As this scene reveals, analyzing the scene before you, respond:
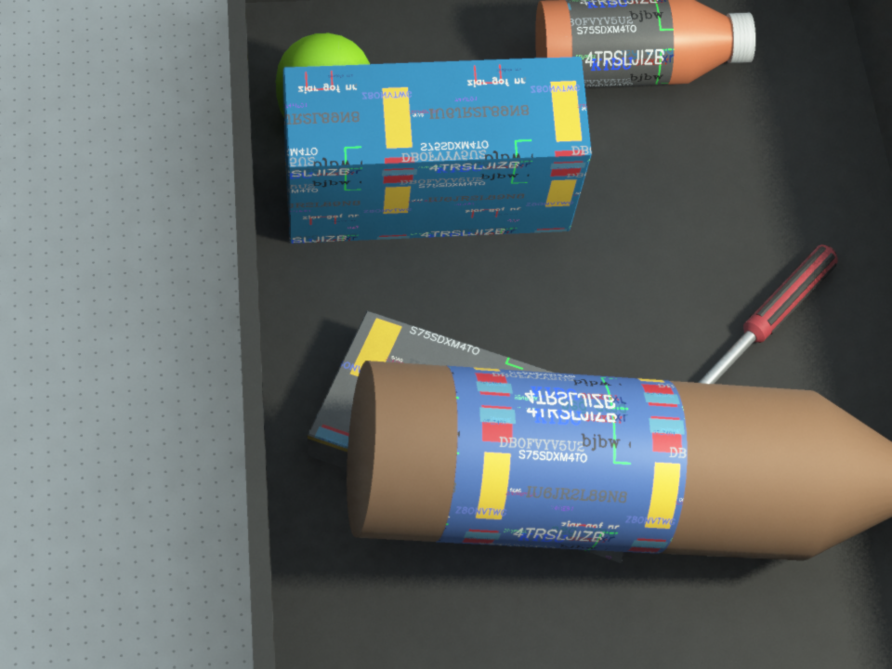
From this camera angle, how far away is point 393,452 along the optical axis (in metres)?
1.051

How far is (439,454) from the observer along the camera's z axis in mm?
1055

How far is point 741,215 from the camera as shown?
1.297 meters

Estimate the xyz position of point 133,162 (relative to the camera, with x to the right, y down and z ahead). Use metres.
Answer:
(-0.185, -0.102, 1.304)

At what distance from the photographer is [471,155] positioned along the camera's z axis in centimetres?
118.3

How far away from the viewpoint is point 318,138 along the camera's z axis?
1181 mm

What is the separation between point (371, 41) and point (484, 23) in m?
0.072

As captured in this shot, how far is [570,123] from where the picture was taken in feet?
3.915

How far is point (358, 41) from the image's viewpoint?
1.361m

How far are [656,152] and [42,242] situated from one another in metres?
0.367

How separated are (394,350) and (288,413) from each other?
6.8 centimetres

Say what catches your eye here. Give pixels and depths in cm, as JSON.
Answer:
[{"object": "screwdriver", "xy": [779, 306], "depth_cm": 124.3}, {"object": "box", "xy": [434, 149], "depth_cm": 118.3}]

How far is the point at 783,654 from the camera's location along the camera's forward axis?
1.138 meters

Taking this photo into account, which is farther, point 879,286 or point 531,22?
point 531,22

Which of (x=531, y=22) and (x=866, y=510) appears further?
(x=531, y=22)

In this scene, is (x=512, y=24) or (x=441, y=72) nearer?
(x=441, y=72)

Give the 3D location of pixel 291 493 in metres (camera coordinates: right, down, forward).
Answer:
(-0.083, 0.085, 1.180)

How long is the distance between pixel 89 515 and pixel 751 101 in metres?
0.479
